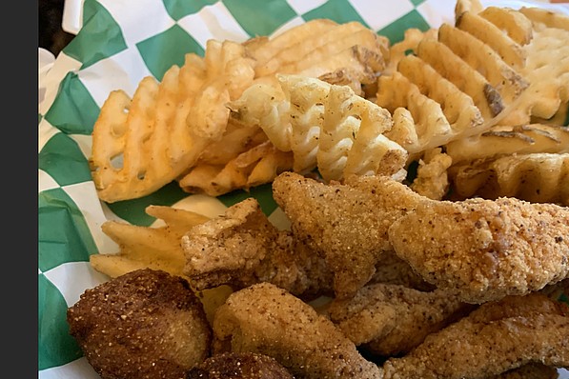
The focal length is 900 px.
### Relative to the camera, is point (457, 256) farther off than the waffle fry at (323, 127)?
No

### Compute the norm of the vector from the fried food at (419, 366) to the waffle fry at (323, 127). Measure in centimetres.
7.2 cm

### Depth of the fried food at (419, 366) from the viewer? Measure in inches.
9.9 in

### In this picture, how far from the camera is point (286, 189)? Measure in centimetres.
25.7 cm

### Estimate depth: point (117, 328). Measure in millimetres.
240 mm

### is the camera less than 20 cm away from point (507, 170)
No

